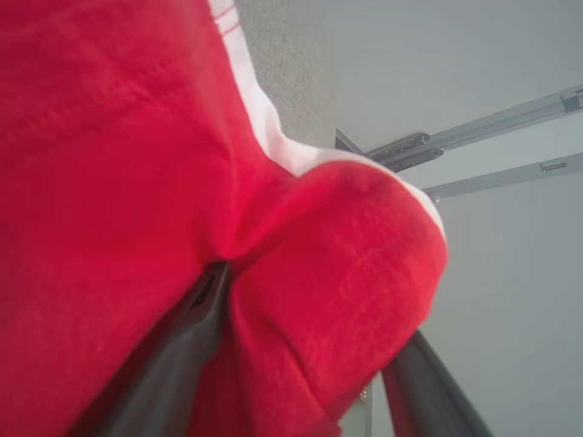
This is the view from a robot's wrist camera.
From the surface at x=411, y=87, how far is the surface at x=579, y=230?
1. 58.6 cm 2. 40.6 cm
2

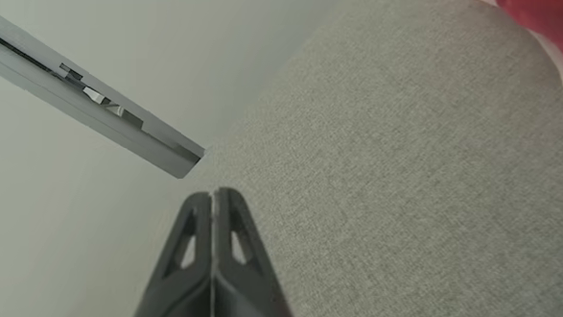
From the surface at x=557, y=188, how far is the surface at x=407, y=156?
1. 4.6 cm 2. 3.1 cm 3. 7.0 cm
3

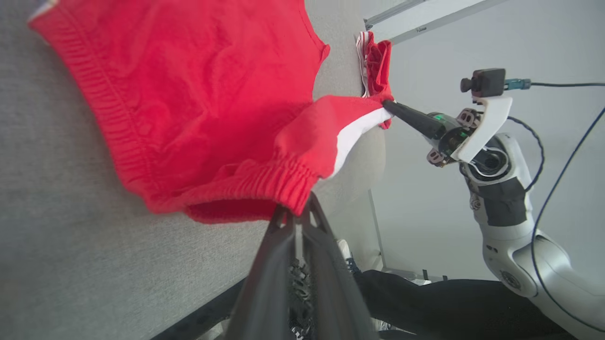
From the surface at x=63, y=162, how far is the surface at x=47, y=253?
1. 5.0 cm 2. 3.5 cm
1

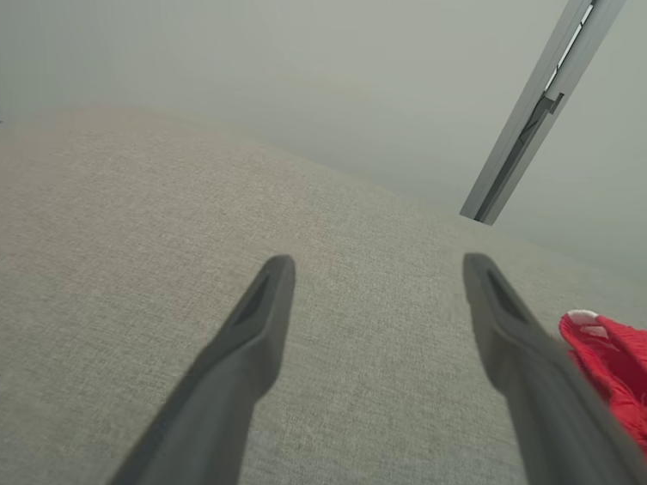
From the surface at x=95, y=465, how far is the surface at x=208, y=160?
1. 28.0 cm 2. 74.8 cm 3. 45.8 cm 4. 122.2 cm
1

